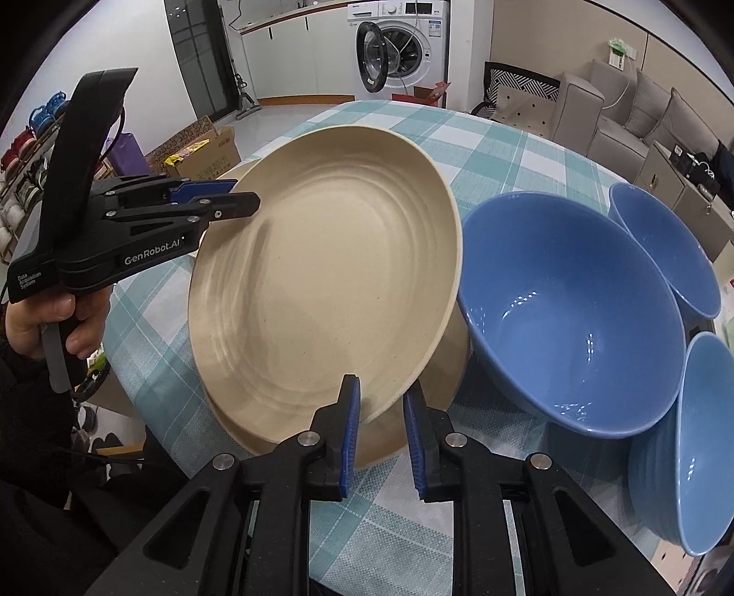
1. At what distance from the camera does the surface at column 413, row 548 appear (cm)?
13.2
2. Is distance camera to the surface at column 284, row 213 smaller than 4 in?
Nope
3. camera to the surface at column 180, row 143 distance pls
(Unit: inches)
41.8
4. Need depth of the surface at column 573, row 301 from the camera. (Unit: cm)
18.8
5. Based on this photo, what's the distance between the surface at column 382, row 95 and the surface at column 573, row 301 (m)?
1.810
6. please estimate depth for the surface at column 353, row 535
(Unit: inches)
5.5
